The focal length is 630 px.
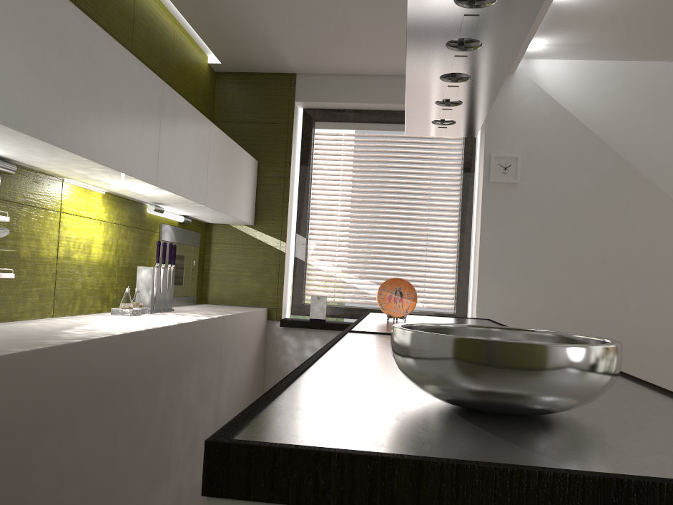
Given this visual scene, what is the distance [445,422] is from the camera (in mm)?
773

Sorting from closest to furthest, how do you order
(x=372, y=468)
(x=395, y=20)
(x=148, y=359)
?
(x=372, y=468) → (x=148, y=359) → (x=395, y=20)

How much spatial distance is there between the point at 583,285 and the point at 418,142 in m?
1.42

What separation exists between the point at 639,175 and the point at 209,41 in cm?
273

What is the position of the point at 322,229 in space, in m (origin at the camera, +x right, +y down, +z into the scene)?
(-0.10, -0.16, 4.40)

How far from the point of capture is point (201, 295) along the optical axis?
426 cm

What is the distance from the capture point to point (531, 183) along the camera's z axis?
398 centimetres

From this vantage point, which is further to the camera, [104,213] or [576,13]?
[576,13]

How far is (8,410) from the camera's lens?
4.70 feet

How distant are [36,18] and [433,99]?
4.43 feet

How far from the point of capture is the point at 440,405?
34.5 inches

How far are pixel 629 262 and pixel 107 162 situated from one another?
3.13 m

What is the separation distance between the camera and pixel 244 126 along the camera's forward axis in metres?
4.30

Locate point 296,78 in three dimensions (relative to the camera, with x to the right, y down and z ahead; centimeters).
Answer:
(-27, -117, 428)

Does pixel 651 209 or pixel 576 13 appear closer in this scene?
pixel 576 13

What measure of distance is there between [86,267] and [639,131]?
328cm

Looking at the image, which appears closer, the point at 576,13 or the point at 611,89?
the point at 576,13

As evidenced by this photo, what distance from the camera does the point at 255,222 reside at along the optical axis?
4258 millimetres

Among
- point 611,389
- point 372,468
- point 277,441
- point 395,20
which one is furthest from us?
point 395,20

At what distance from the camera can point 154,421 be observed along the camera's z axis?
231cm

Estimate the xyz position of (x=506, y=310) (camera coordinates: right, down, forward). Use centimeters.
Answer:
(105, 36, 396)

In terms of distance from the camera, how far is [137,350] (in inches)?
84.0

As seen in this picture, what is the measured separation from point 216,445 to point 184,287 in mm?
3388
